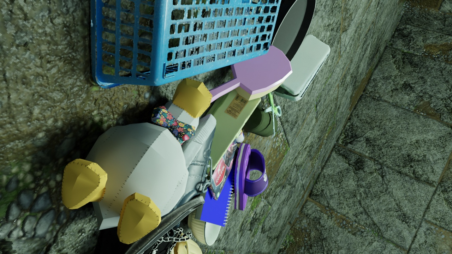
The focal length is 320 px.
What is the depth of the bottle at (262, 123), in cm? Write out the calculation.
Edges: (249, 117), (276, 130)
Physical span across the line of sight ≈ 8.4 cm
Span in pixels = √((276 − 249)² + (130 − 117)²) = 30 px
Distance = focal length × physical span / span in pixels = 320 × 8.4 / 30 = 89.6 cm
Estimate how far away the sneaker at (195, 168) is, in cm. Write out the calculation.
Edges: (211, 115), (172, 210)
Physical span across the line of sight ≈ 19.0 cm
Span in pixels = √((211 − 172)² + (210 − 115)²) = 103 px
Distance = focal length × physical span / span in pixels = 320 × 19.0 / 103 = 59.0 cm
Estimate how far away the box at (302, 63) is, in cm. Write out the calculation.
Edges: (319, 40), (285, 98)
Physical span across the line of sight ≈ 20.2 cm
Span in pixels = √((319 − 285)² + (98 − 40)²) = 67 px
Distance = focal length × physical span / span in pixels = 320 × 20.2 / 67 = 96.5 cm
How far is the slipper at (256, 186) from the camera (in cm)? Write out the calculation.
Edges: (242, 143), (242, 210)
Physical span across the line of sight ≈ 18.6 cm
Span in pixels = 210 − 143 = 67 px
Distance = focal length × physical span / span in pixels = 320 × 18.6 / 67 = 88.8 cm
